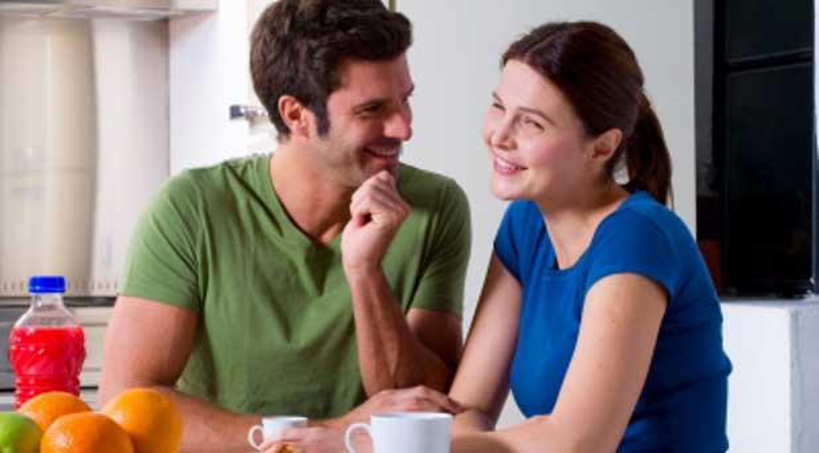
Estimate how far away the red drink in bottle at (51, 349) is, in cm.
309.8
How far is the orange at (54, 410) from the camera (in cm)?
230.4
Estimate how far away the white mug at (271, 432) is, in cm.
243.9
